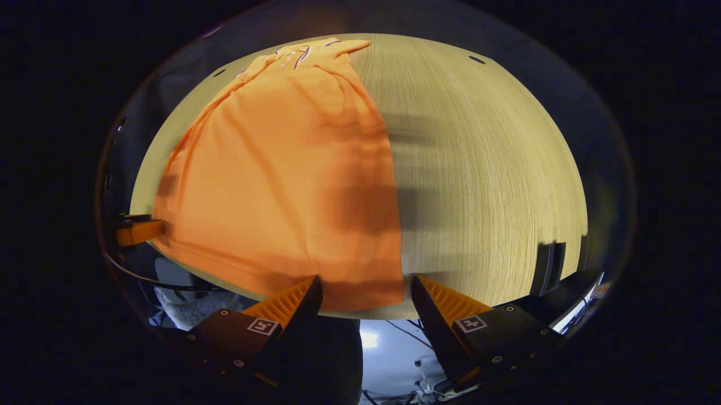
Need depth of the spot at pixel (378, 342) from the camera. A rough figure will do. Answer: 83 centimetres
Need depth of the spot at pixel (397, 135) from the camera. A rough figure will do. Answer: 17 centimetres
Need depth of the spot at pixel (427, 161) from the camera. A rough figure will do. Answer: 16 centimetres
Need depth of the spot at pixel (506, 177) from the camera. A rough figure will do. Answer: 16 centimetres
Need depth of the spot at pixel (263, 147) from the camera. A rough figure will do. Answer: 17 centimetres
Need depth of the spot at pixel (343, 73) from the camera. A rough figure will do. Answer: 20 centimetres
